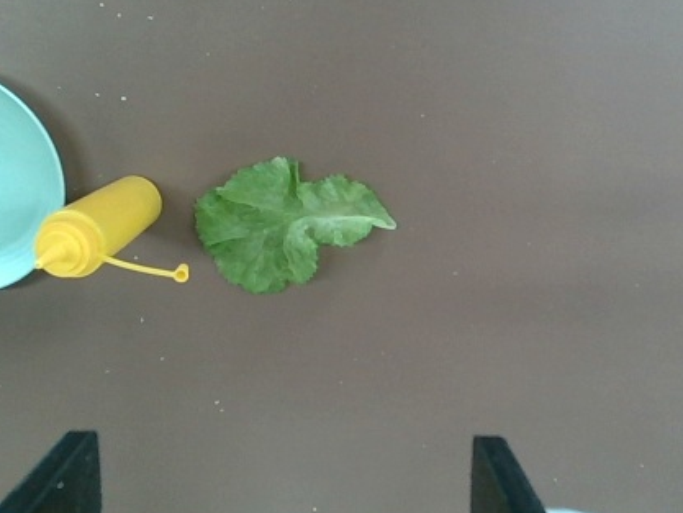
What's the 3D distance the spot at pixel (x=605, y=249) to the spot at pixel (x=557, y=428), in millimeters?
183 mm
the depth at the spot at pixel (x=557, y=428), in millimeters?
623 mm
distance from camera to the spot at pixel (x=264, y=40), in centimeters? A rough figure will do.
51 cm
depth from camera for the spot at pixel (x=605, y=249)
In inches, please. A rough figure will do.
22 in
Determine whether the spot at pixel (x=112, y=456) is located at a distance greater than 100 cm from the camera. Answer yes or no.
no
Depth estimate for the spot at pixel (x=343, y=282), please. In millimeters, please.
578 mm
